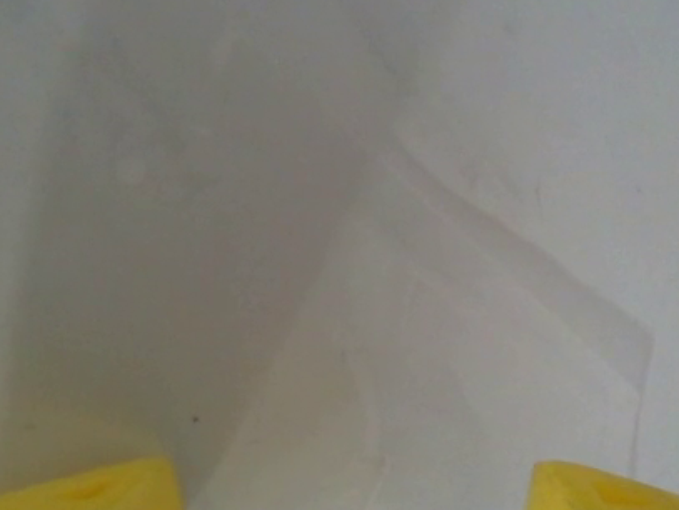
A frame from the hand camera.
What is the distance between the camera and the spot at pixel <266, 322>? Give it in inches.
I'd estimate 3.9 inches.

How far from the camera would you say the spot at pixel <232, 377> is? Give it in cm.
Its depth is about 9.8 centimeters.

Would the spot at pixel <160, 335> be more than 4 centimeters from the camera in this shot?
yep

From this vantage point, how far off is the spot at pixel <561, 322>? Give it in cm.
13.2 centimeters or so.

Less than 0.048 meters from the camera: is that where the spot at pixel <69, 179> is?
nope

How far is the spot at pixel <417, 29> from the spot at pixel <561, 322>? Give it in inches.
2.6 inches

